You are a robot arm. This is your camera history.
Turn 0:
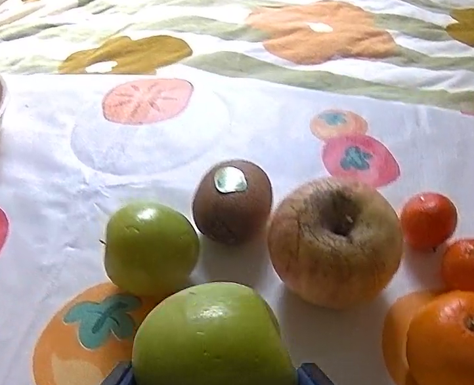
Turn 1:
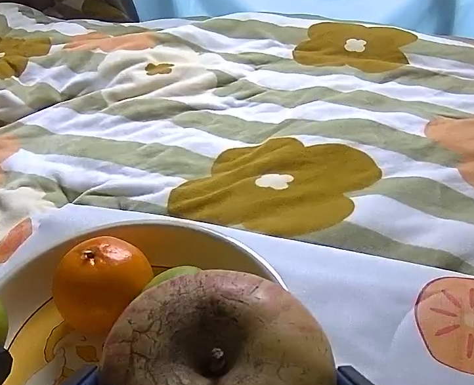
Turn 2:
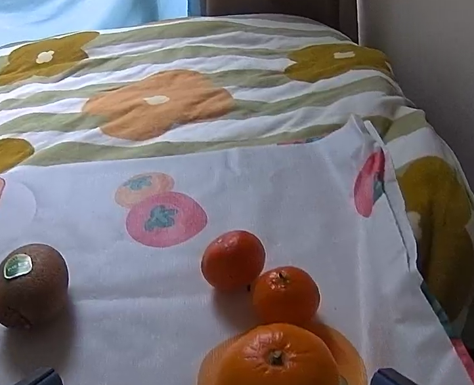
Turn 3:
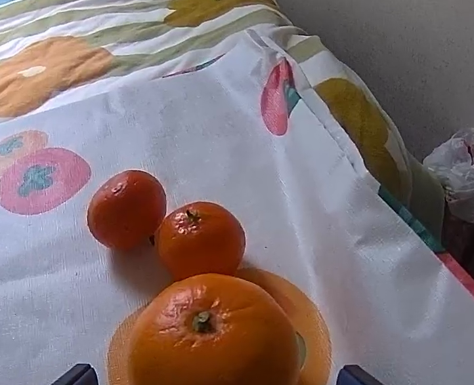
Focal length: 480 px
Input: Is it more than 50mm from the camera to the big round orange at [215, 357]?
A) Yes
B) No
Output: A)
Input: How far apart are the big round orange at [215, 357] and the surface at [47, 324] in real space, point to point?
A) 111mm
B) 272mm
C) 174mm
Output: A)
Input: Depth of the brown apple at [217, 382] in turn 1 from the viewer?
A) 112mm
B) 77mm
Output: A)
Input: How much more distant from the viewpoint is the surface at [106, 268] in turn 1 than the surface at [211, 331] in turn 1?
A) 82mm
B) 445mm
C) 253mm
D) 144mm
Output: D)
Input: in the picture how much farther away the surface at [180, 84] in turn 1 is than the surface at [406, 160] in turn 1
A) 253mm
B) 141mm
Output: A)
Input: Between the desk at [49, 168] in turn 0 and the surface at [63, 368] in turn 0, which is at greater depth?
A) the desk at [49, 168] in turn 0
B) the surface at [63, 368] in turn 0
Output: A)
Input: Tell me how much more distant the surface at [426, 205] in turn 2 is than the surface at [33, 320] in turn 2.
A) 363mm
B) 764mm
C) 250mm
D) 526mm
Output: A)
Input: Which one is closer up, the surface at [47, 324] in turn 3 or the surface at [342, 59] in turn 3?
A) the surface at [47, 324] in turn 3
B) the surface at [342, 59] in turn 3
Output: A)
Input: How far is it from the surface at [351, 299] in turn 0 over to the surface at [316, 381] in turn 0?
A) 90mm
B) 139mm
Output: B)
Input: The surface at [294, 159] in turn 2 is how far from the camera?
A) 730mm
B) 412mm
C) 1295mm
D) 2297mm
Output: B)
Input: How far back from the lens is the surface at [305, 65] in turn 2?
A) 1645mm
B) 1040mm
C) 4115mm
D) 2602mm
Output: B)
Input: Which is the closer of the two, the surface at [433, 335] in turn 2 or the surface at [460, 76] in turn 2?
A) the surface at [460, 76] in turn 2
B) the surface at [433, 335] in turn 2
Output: B)
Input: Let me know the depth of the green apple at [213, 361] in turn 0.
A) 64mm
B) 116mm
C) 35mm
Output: B)
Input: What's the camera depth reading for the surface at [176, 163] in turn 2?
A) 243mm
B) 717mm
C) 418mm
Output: C)
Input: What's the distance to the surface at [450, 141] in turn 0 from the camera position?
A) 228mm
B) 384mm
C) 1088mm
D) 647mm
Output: B)
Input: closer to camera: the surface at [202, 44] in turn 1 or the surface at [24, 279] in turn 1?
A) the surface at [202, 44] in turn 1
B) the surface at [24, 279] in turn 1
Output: B)
